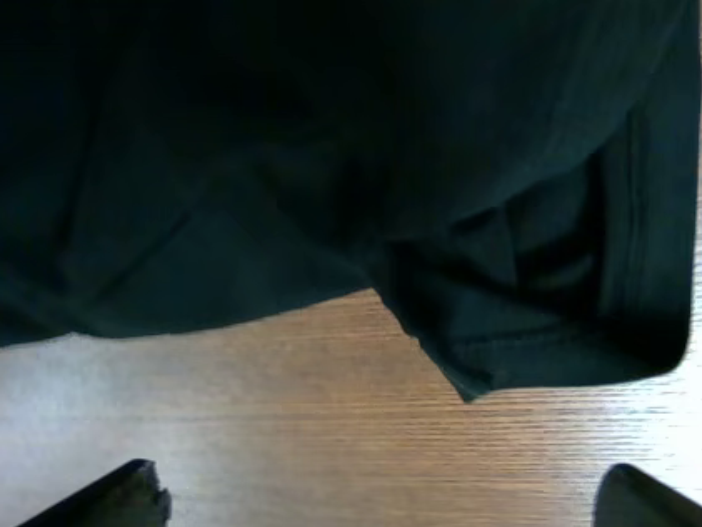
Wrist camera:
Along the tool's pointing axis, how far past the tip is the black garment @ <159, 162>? ~85 millimeters
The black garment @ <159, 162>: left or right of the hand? left
